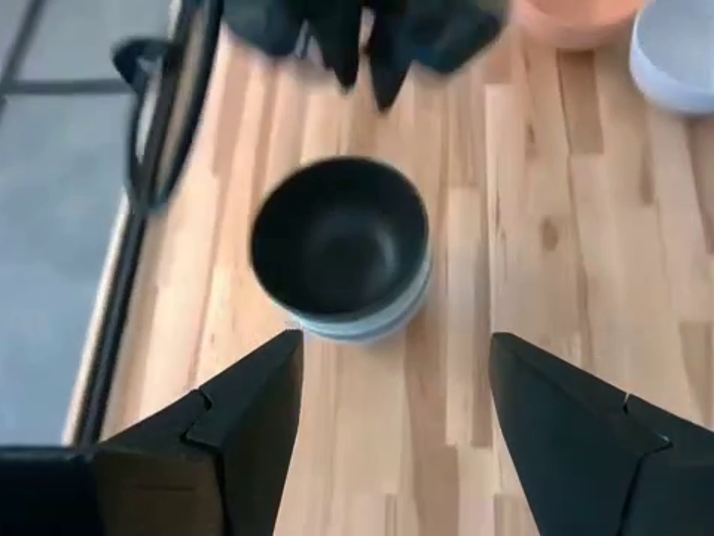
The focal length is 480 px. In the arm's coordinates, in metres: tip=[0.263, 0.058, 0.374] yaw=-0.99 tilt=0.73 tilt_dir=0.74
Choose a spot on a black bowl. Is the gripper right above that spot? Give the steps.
Black bowl: at (339, 241)
Going straight down, the gripper lands at: (430, 434)
Offset right in the picture ≈ -0.072 m
Offset up in the picture ≈ 0.163 m
Picture right, in the arm's axes = (cos(yaw), sin(yaw)) = (cos(-0.99), sin(-0.99)) = (0.549, -0.836)
Picture up, in the arm's axes = (-sin(yaw), cos(yaw)) = (0.836, 0.549)
Move = offset right · picture right + offset up · picture up = -0.072 · (0.549, -0.836) + 0.163 · (0.836, 0.549) = (0.097, 0.150) m
Target = tip + move = (0.263, 0.058) + (0.097, 0.150) = (0.360, 0.208) m
Distance to move = √(0.097² + 0.150²) = 0.179 m
Lined up (within 0.02 m)? 0.179 ≥ 0.02, so no
